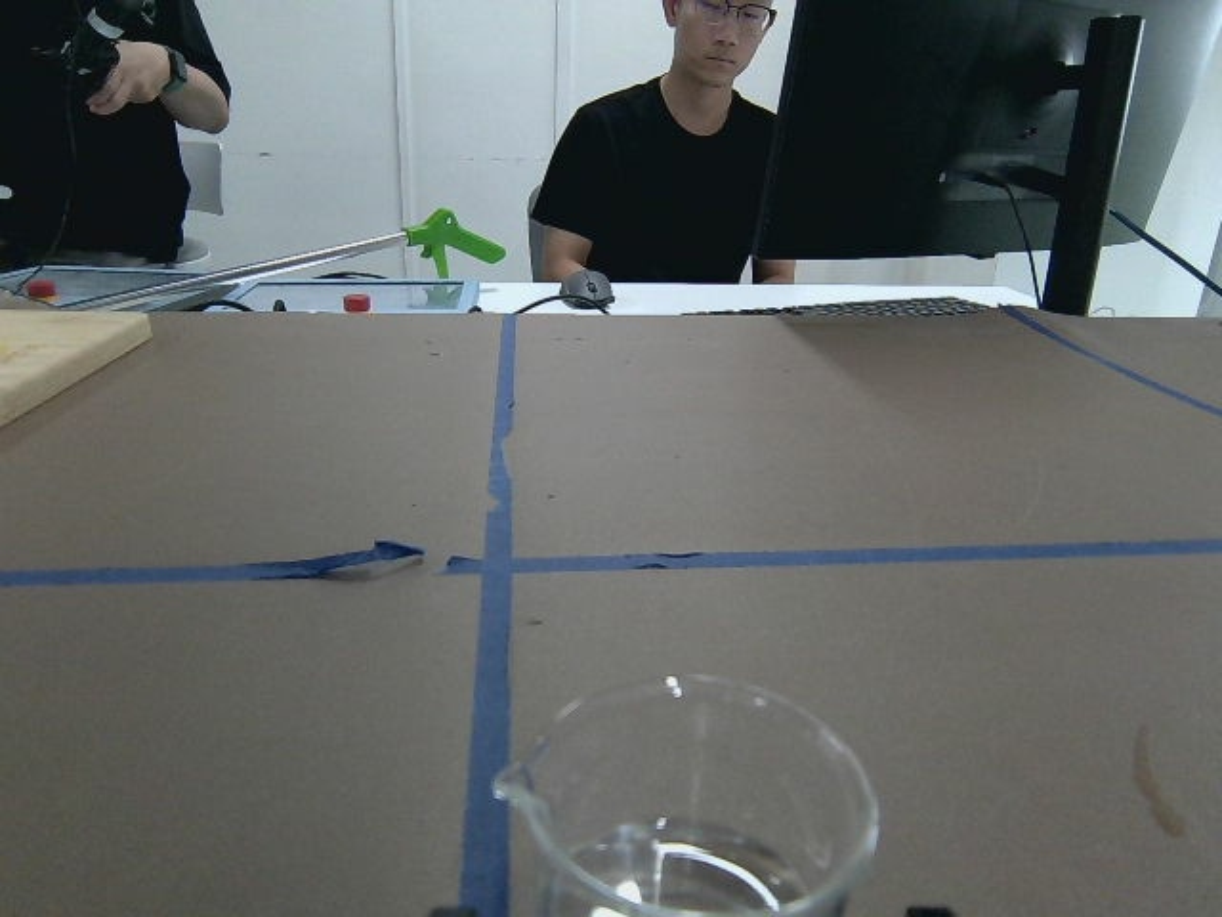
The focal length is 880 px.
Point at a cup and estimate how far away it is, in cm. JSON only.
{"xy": [690, 812], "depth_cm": 20.0}
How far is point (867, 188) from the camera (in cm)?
75.3
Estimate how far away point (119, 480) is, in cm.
36.7
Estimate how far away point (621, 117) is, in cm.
158.8
